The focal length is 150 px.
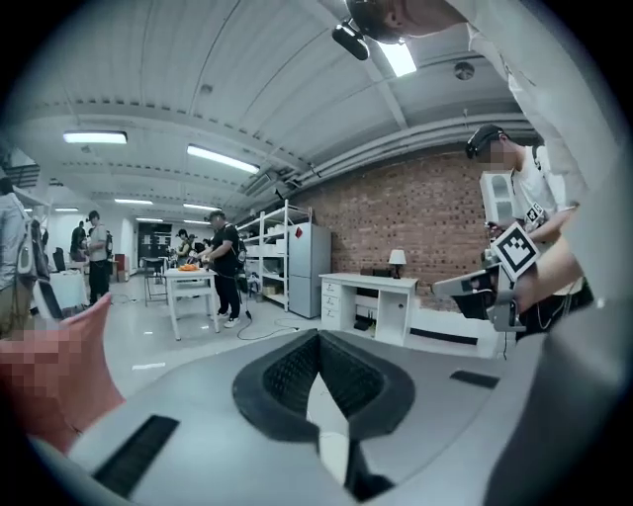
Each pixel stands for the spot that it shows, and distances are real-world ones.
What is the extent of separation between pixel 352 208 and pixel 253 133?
211.1cm

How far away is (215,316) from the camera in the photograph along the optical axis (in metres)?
1.655

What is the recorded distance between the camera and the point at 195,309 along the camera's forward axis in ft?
7.566

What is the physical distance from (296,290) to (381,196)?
2.090 metres

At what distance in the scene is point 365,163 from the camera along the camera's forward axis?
2238 millimetres

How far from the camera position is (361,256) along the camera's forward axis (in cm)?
239.6

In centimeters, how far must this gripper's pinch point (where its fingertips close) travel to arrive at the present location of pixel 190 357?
188.3

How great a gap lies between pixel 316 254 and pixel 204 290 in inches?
66.66

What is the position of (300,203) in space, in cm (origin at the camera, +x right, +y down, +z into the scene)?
(-34.2, -124.1, 349.0)

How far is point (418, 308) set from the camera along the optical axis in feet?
5.713

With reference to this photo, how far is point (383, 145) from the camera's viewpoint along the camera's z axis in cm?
177.4

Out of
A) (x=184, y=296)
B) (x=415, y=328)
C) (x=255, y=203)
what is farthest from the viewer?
(x=255, y=203)

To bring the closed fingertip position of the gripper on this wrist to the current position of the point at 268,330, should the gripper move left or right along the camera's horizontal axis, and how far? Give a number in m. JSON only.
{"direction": "left", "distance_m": 0.648}

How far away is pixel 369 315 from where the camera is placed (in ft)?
7.138

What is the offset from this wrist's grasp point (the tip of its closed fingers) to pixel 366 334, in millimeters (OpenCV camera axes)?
(697, 1036, 1721)

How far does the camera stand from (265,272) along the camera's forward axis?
11.368ft

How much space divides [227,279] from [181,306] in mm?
1646

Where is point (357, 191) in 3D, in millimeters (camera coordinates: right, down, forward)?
(749, -1101, 2434)

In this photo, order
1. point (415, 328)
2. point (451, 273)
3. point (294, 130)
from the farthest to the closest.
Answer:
point (294, 130)
point (415, 328)
point (451, 273)

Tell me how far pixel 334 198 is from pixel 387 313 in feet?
7.199

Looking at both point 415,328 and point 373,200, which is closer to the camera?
point 415,328

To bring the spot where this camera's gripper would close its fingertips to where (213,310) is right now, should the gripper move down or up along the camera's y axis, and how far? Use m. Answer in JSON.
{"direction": "down", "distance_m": 0.673}

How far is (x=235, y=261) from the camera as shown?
196.5 cm

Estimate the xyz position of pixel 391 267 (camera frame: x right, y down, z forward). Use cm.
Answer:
(112.8, 19.0, 205.6)

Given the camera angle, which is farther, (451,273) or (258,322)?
(258,322)

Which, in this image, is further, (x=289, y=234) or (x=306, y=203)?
(x=306, y=203)

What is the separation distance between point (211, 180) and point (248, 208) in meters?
2.092
